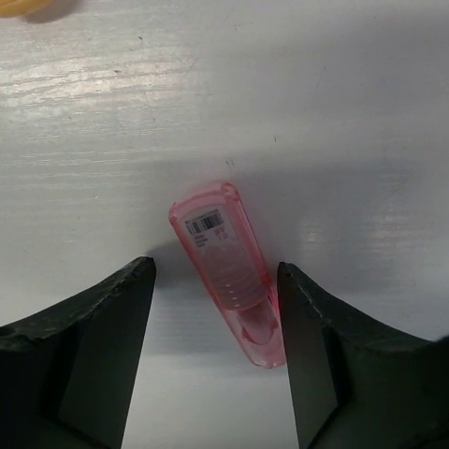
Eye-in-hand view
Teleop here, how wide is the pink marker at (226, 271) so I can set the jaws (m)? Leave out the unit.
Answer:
0.025
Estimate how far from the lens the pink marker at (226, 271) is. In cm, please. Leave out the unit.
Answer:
14.0
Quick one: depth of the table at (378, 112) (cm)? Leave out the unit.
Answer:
12.9
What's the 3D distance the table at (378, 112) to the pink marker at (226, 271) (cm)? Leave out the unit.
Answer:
7.9
